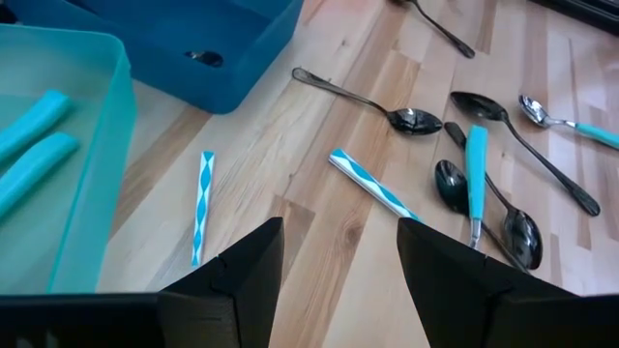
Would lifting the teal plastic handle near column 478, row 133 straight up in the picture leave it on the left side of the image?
no
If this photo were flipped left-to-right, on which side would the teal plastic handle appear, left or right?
left
